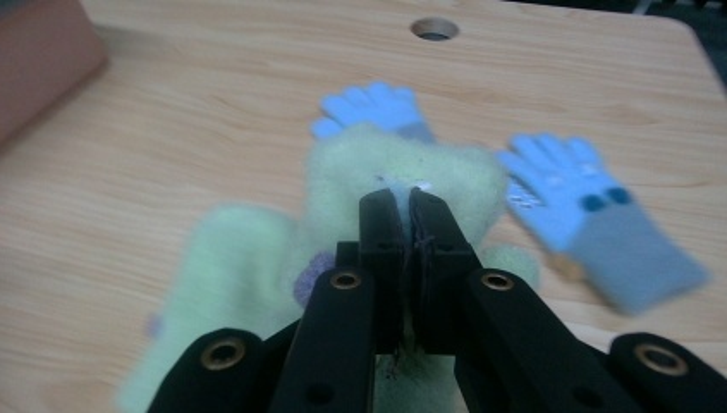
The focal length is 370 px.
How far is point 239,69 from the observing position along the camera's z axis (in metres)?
0.340

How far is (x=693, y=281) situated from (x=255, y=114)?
29.7 centimetres

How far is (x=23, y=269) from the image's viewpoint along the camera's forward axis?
212mm

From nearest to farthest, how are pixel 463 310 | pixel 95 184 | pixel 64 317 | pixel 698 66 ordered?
pixel 463 310 → pixel 64 317 → pixel 95 184 → pixel 698 66

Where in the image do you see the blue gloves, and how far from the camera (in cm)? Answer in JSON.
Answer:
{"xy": [592, 214], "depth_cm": 22.0}

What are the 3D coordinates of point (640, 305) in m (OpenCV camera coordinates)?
(0.133, 0.048, 0.179)

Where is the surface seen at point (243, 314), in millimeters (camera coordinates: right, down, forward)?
(-57, 51, 175)

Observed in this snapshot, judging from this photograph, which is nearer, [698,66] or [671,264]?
[671,264]

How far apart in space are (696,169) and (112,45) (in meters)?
0.511

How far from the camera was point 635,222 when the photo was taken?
0.213m

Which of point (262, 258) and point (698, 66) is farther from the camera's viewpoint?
point (698, 66)

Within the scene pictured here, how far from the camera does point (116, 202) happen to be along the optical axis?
0.796ft

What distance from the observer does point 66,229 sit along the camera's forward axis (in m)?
0.229

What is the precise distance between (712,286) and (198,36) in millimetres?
453

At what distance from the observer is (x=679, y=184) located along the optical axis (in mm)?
249

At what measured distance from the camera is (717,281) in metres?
0.205

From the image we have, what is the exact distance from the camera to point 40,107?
29.0 centimetres

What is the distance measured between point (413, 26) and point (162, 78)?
25.0cm
